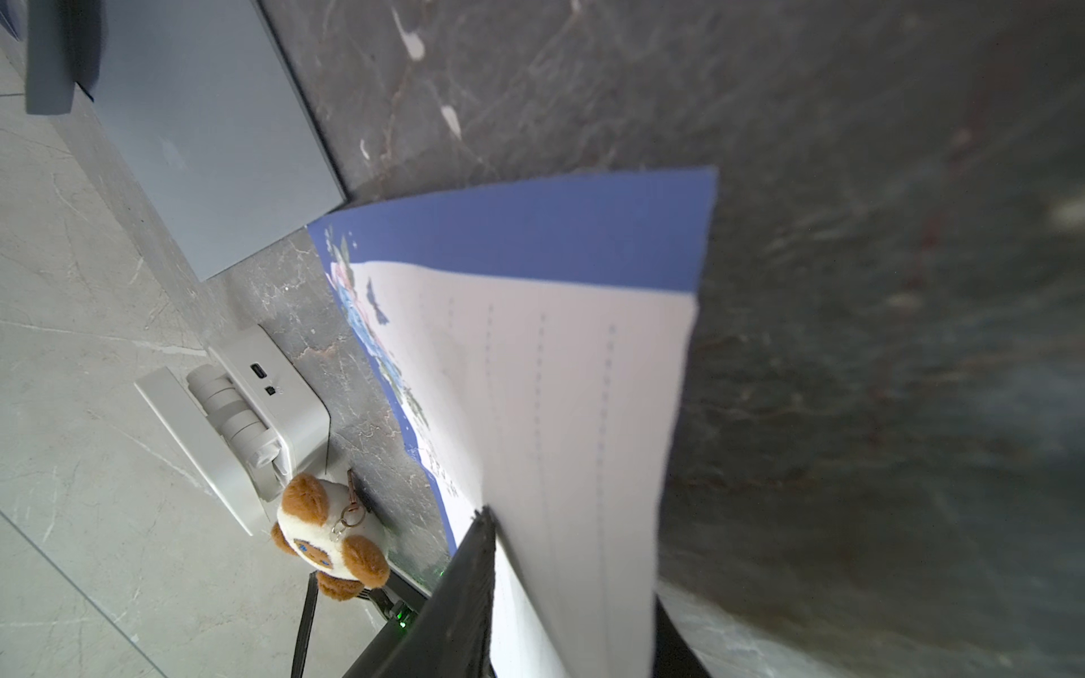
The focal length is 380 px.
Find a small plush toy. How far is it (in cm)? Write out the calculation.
Location: (329, 546)
Opposite edges: (299, 556), (368, 513)
Size in pixels = sqrt((368 - 299)^2 + (556 - 513)^2) = 81 px
Physical size ≈ 4.6 cm
Depth = focal length * physical size / size in pixels = 380 * 4.6 / 81 = 21.6 cm
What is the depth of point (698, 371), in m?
0.061
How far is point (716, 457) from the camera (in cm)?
6.8
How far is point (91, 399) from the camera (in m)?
0.378
